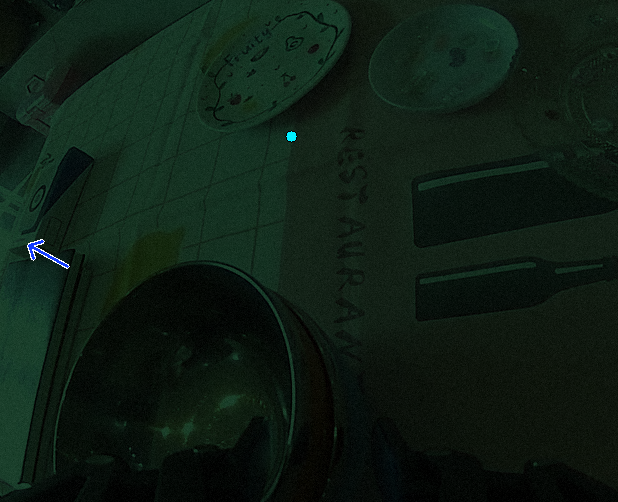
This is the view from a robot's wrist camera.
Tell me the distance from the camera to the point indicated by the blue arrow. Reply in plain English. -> The range from the camera to the point indicated by the blue arrow is 43.3 cm.
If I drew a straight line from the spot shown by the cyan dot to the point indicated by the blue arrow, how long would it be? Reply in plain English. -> distance from the spot shown by the cyan dot to the point indicated by the blue arrow is roughly 29.2 cm
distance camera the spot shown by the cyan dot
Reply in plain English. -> The distance from the camera to the spot shown by the cyan dot is 33.1 cm.
